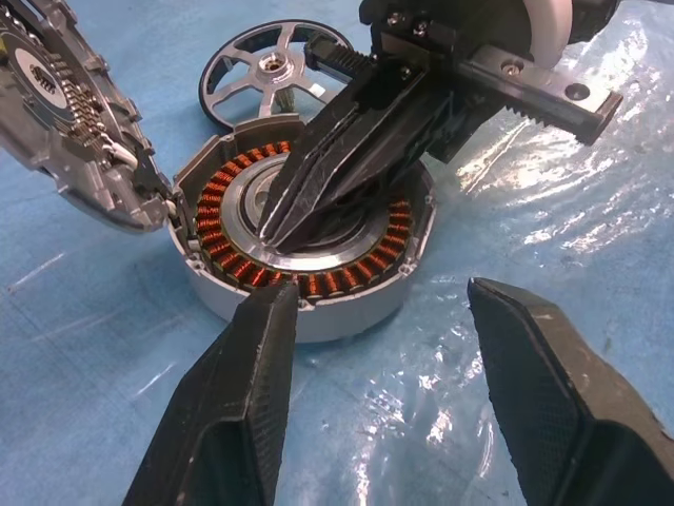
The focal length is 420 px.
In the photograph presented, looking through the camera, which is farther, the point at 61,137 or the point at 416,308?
the point at 416,308

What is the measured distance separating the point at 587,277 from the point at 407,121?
0.10 m

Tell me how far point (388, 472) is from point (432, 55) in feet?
0.40

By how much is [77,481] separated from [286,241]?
0.09 m

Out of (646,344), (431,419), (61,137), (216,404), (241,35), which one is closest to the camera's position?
(216,404)

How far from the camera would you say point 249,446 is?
64mm

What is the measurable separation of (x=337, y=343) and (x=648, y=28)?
367 mm

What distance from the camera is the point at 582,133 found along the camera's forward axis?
0.360ft

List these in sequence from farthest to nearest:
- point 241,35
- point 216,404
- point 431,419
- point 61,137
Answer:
point 241,35 > point 431,419 > point 61,137 > point 216,404

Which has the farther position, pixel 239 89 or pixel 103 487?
pixel 239 89

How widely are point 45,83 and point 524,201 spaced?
0.616 feet

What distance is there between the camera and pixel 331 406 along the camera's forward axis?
0.424 feet

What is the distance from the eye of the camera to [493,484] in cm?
11.7

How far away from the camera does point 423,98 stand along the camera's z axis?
0.13 metres

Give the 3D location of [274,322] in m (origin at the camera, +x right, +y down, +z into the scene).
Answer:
(-0.013, 0.014, 0.084)

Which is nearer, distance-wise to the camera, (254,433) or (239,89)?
(254,433)

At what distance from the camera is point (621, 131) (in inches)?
9.32

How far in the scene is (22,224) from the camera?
0.17 meters

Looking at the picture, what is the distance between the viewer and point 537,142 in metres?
0.23

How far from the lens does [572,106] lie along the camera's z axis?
107mm

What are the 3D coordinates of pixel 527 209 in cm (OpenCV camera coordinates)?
(8.8, -2.1, 19.2)

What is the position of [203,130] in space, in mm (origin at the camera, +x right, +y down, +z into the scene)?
(-72, -66, 219)

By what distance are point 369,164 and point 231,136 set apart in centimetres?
6.9
